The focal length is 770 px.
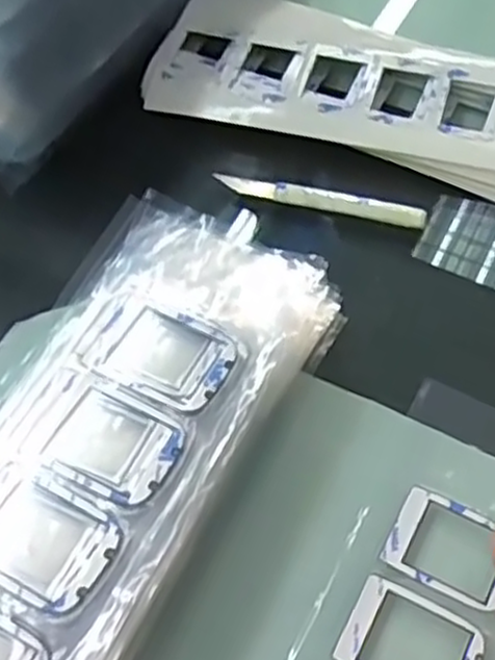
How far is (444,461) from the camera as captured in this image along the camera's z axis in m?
0.323

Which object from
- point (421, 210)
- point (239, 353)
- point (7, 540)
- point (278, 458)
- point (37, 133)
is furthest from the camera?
point (37, 133)

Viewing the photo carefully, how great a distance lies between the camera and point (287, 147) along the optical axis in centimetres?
41.7

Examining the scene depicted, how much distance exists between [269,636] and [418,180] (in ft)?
0.784

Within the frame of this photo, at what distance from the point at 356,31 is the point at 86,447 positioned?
0.296 metres

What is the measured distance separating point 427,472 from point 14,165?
26.5 cm

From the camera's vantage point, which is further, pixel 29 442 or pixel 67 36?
pixel 67 36

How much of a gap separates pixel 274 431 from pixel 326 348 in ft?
0.147

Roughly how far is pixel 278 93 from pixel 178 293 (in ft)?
0.546

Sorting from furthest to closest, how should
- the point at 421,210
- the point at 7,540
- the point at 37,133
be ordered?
the point at 37,133 > the point at 421,210 > the point at 7,540

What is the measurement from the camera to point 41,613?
0.250 meters

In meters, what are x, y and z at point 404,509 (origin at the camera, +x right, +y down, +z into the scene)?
(0.065, 0.074, 0.308)

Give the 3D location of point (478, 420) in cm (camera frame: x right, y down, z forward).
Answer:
(10.2, 4.0, 32.8)

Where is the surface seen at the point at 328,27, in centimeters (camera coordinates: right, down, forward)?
(4.8, -17.6, 45.2)

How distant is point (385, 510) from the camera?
1.014 ft

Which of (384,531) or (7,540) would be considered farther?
(384,531)

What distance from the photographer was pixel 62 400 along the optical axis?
0.290 meters

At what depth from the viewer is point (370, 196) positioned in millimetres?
391

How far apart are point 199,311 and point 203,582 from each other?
0.341 ft

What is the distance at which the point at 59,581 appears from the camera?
10.04 inches

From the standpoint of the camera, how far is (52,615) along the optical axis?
250 millimetres

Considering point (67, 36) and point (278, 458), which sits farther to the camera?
point (67, 36)

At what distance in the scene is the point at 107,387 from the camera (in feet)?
0.951
